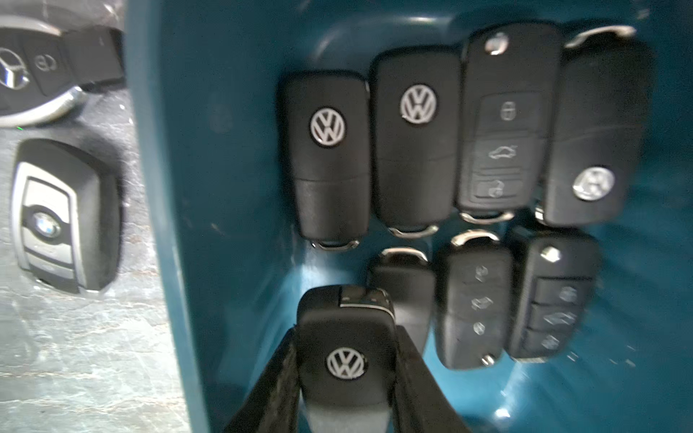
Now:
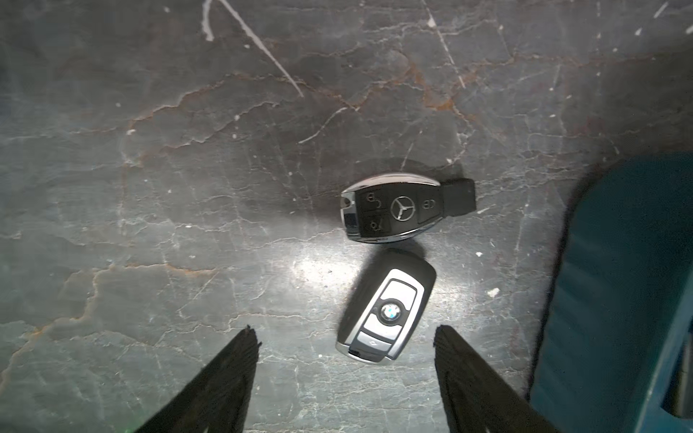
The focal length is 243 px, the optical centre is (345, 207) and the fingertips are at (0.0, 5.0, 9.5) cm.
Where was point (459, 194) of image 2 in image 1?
[93, 49]
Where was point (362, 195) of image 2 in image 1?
out of view
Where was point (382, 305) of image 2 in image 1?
[30, 215]
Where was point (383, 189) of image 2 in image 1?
out of view
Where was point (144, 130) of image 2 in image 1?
out of view
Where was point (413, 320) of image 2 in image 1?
[83, 238]
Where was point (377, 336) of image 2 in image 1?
[49, 259]
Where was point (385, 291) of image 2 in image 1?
[27, 195]
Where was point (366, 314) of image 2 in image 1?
[19, 228]
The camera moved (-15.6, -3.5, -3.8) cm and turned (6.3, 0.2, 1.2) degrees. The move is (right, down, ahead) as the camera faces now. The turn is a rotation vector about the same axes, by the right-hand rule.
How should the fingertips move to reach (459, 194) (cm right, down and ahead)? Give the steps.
Match in image 1: (93, 49)
Lens distortion: small
Without the rotation = (93, 49) rotated by (-6.3, -0.2, -1.2) degrees = (104, 89)
Disparity in x = 104 - 459 = -355 px
Pixels from centre = 104 - 345 = -241 px
Depth = (focal length · move right - pixels from centre · move ahead) / disparity = (243 · (-15.6) - (-241) · (-3.8)) / (-355) = (-3790.8 - 915.8) / (-355) = -4706.6 / (-355) = 13.3 cm
Right of the camera = (x - centre x) · depth / focal length = (459 - 345) · 13.3 / 243 = 6.2 cm
Down from the camera = (y - centre y) · depth / focal length = (194 - 207) · 13.3 / 243 = -0.7 cm
From the fingertips = (right, down, depth) - fingertips = (6.2, -0.7, 13.3) - (0.0, 5.0, 9.5) = (6.2, -5.7, 3.8) cm
Between the fingers? no
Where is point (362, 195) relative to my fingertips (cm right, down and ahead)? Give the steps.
Match in image 1: out of view, so can't triangulate
Depth by eye ≈ 13.2 cm
Right of the camera = (x - centre x) · depth / focal length = (362 - 345) · 13.2 / 243 = 0.9 cm
Down from the camera = (y - centre y) · depth / focal length = (195 - 207) · 13.2 / 243 = -0.7 cm
From the fingertips = (right, down, depth) - fingertips = (0.9, -0.7, 13.2) - (0.0, 5.0, 9.5) = (0.9, -5.7, 3.7) cm
Between the fingers? no
